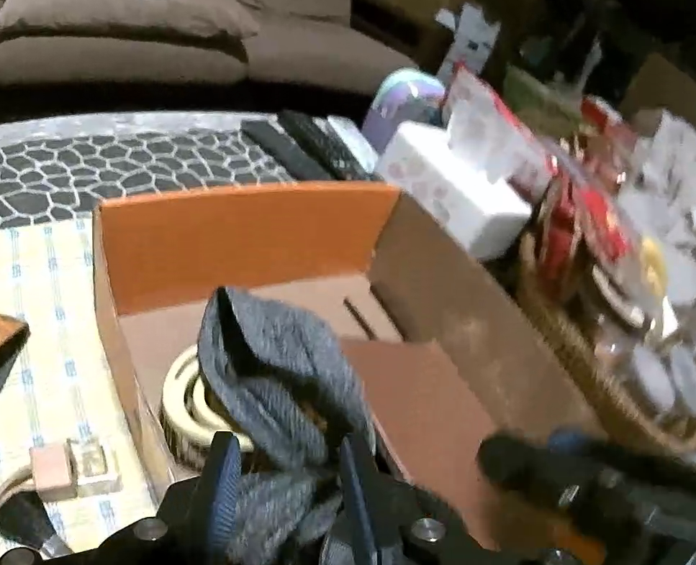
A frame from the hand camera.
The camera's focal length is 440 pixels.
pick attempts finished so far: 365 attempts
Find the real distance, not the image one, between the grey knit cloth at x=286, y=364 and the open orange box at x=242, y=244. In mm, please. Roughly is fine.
121

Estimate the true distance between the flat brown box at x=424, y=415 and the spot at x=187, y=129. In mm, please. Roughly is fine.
430

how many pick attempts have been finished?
365 attempts have been finished so far.

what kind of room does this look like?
a living room

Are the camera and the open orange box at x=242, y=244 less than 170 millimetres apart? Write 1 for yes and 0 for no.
0

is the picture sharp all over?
no, it's a bit blurry and grainy, especially over on the right side.

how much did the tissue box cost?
can't tell from the photo

